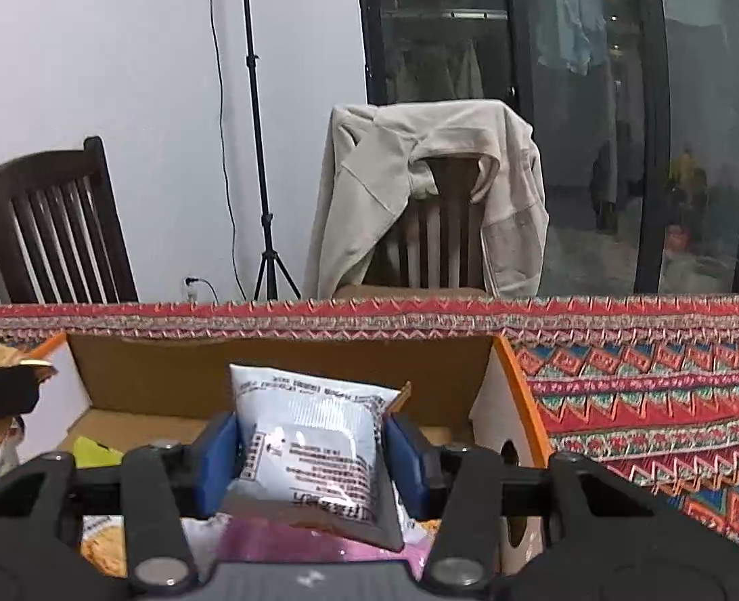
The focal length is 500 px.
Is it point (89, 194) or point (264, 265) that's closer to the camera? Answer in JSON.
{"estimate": "point (89, 194)"}

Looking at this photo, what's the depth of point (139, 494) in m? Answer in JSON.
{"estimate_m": 0.07}

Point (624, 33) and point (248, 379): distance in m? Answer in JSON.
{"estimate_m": 2.31}

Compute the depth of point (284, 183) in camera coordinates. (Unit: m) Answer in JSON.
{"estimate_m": 1.71}

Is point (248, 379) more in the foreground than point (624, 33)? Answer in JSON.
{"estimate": true}

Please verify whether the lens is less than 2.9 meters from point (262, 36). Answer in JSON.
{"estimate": true}

